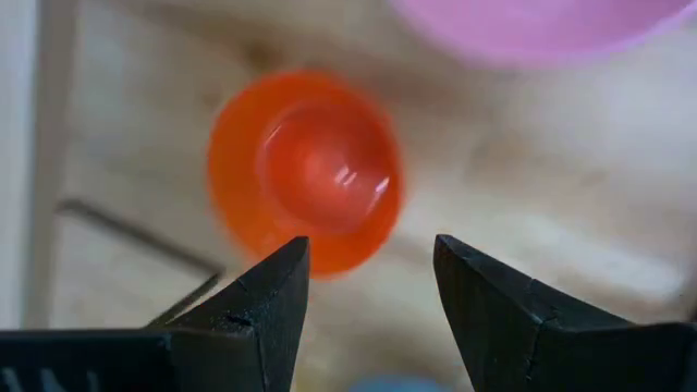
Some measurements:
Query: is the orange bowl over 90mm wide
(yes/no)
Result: Yes
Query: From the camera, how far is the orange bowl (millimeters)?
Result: Around 251mm
